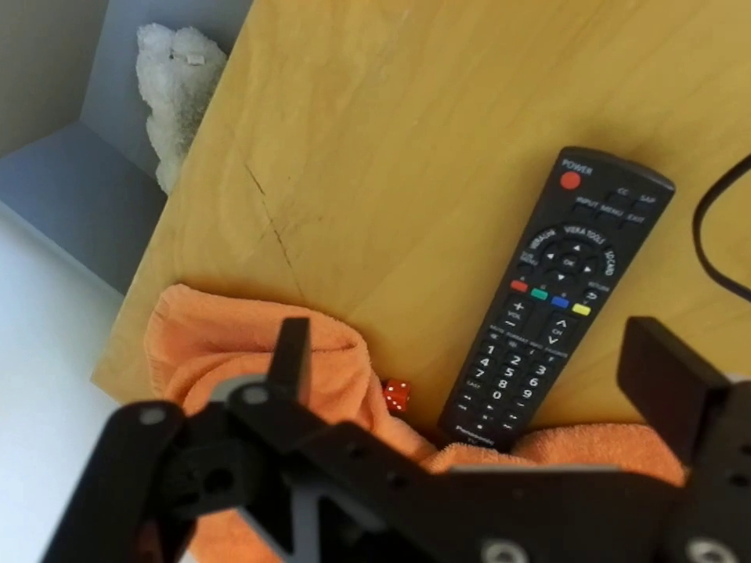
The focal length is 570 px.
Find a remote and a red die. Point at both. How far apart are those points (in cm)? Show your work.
Remote: pixel (604, 197), depth ≈ 25.1 cm
Red die: pixel (396, 387), depth ≈ 39.7 cm
Difference across the image ≈ 13.6 cm
Depth difference = 39.7 − 25.1 = 14.6 cm
Distance = √(difference across the image² + depth difference²) = √(13.6² + 14.6²) = 20.0 cm
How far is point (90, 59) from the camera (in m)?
0.629
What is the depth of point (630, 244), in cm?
25.9
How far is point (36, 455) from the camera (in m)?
0.554
